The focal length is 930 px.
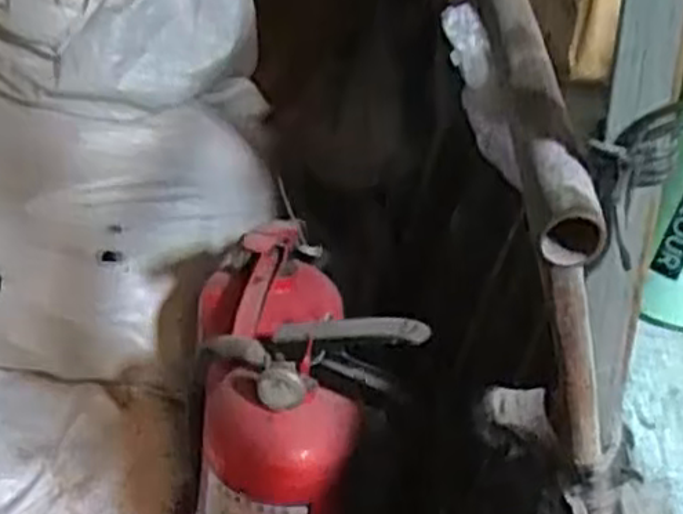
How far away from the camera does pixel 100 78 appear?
34.34 inches

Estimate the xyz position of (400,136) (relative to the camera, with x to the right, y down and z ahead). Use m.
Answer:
(0.063, -0.133, 1.083)

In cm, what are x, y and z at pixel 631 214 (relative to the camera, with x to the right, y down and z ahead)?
(9.2, -1.2, 31.4)

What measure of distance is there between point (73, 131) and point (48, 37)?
8.8cm

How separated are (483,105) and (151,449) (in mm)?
514

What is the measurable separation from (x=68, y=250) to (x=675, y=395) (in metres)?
0.600

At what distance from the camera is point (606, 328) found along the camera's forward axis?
339mm

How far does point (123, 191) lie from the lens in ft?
2.961

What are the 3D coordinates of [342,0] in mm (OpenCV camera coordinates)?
(-2, -249, 960)

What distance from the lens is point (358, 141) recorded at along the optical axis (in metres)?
1.098

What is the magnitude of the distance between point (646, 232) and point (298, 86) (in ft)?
2.440

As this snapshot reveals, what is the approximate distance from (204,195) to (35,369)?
0.255 metres

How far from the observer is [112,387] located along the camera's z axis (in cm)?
96.2

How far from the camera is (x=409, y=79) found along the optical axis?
100.7cm

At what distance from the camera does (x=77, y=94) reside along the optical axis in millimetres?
889

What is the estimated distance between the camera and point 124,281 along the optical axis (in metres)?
0.902

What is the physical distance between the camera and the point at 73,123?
90.7 centimetres

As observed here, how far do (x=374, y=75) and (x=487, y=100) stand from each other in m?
0.398

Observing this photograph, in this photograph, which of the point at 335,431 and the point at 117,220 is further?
the point at 117,220
